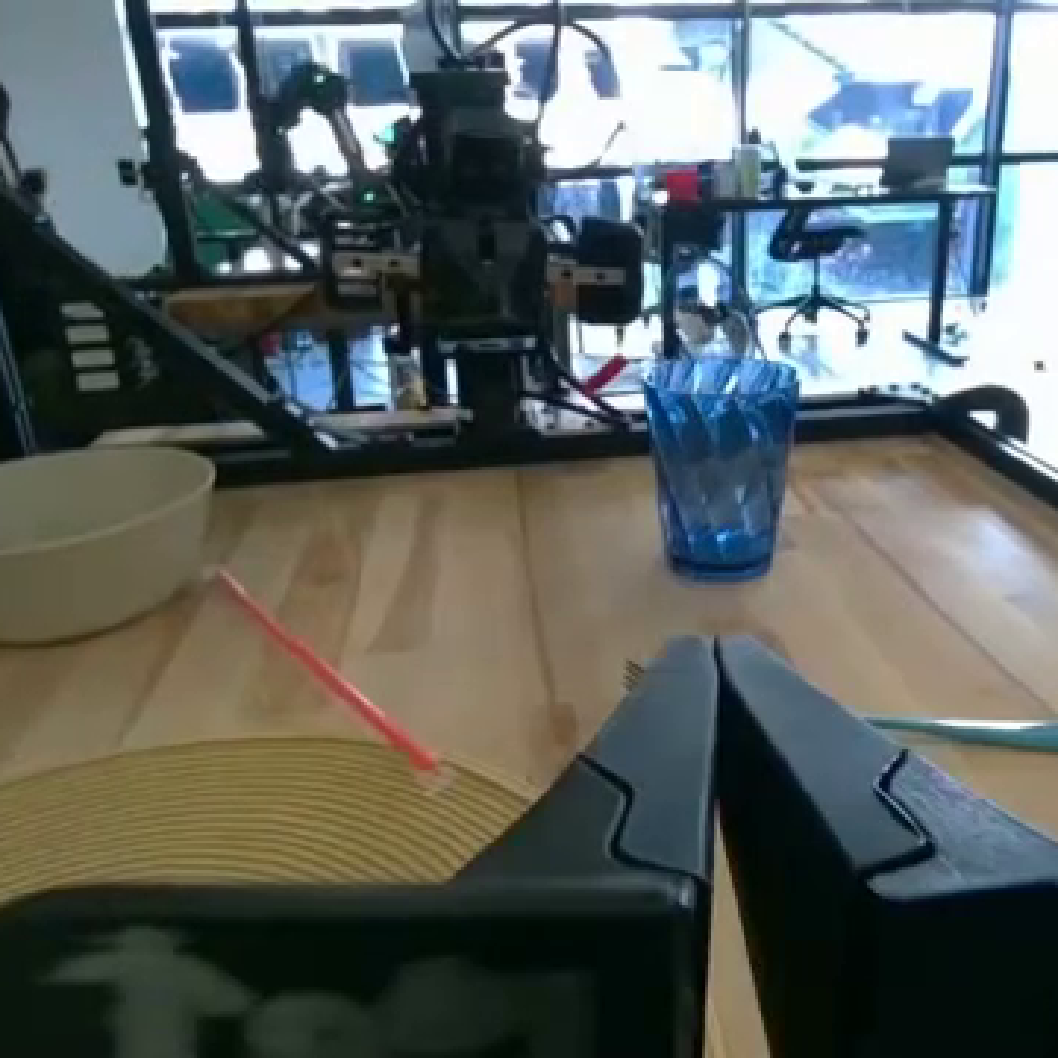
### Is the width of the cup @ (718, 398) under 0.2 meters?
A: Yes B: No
A

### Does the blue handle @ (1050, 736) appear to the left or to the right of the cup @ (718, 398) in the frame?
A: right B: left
A

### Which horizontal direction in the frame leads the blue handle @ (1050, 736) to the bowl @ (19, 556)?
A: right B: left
B

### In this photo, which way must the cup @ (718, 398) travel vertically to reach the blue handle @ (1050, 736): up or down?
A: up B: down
B

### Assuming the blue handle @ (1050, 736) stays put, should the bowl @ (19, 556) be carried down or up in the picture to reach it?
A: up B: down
B

